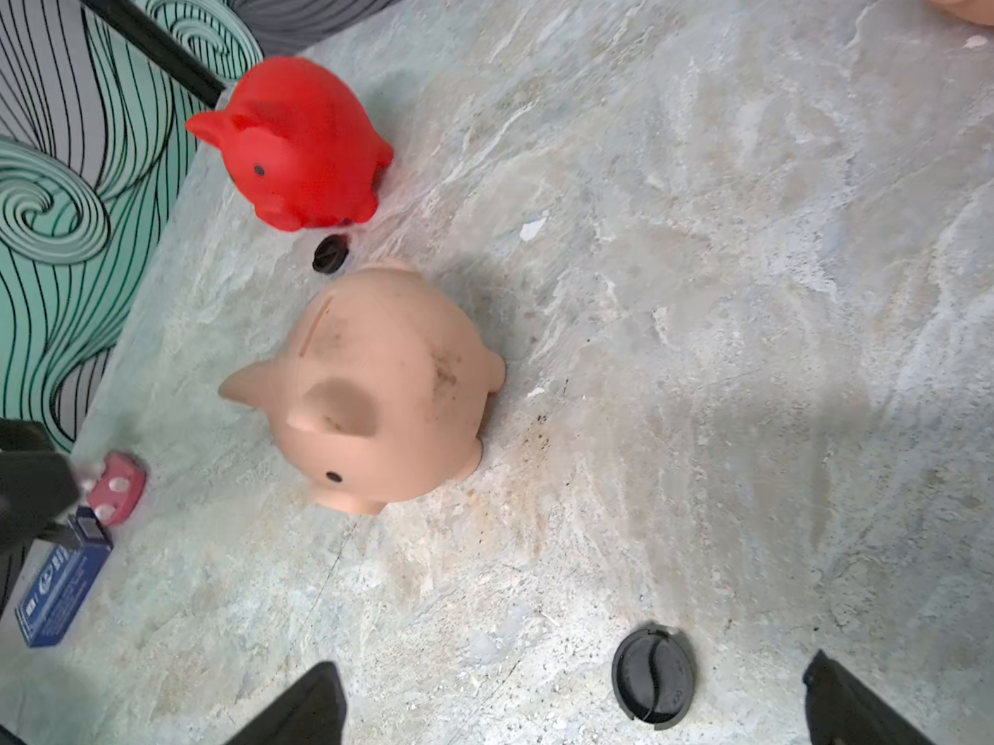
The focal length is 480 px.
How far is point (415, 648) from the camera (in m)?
0.26
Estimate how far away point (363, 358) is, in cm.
21.8
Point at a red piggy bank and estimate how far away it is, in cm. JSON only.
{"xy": [294, 136], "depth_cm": 32.9}
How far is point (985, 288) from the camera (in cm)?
20.8
